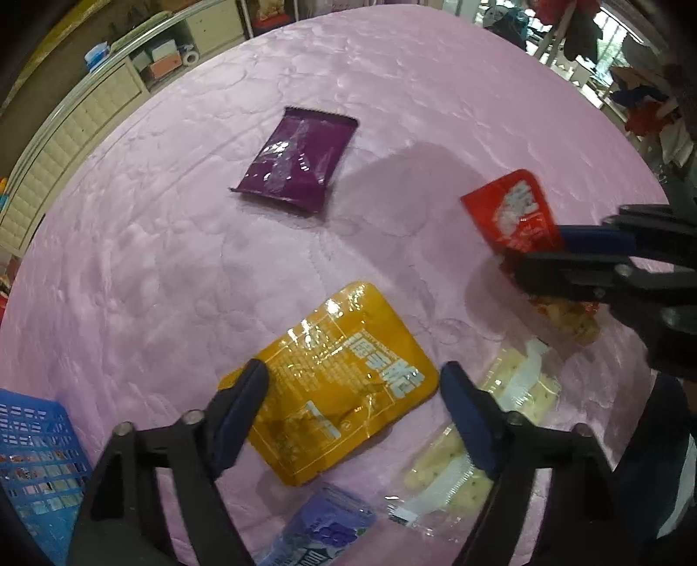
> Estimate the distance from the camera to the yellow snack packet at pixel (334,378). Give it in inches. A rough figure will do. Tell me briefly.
Maybe 4 in.
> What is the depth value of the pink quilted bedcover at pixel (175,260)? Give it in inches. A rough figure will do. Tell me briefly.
Depth: 5 in.
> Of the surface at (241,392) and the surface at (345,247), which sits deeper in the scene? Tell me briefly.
The surface at (345,247) is more distant.
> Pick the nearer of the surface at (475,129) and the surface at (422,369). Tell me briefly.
I'd say the surface at (422,369).
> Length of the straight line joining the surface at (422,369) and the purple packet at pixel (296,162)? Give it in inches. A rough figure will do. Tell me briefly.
5 in
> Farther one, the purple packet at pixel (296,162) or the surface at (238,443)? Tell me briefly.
the purple packet at pixel (296,162)
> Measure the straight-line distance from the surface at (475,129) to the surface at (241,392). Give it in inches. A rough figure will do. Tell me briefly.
Somewhere around 8 in.
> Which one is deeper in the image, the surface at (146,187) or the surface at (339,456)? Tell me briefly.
The surface at (146,187) is further.
